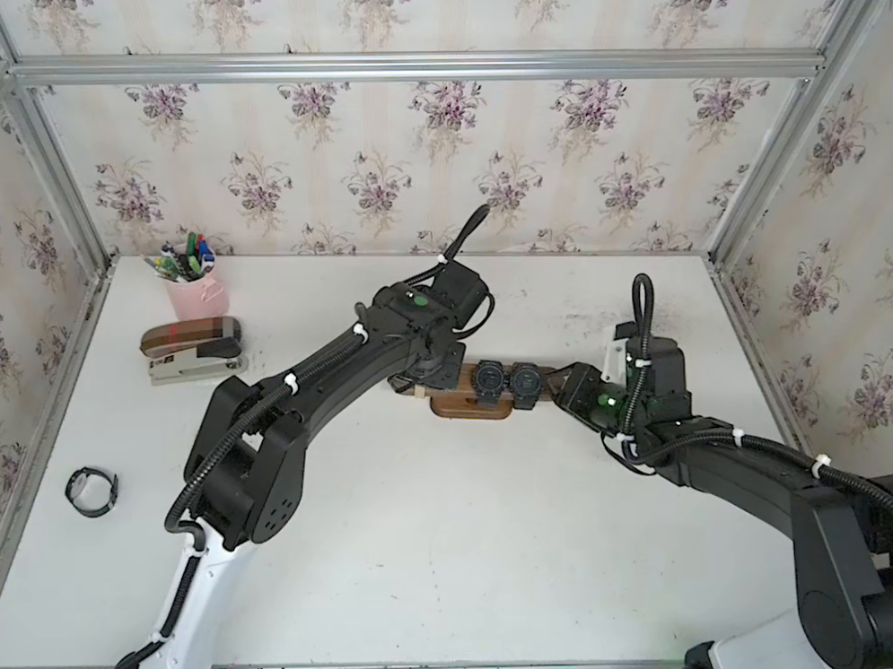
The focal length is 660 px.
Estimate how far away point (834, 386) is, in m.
0.981
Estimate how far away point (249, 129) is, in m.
1.057
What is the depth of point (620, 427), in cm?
78.4
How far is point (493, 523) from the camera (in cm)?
90.0
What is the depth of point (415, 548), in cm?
90.8
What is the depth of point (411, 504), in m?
0.914
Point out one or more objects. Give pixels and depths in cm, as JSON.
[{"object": "thin black band watch", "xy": [75, 482], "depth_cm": 89.9}, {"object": "brown and white stapler", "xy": [197, 349], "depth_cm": 102.2}, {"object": "pens in cup", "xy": [189, 264], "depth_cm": 103.4}, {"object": "pink pen cup", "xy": [203, 298], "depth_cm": 104.9}]
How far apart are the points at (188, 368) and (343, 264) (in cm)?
36.2
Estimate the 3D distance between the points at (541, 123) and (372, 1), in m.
0.335
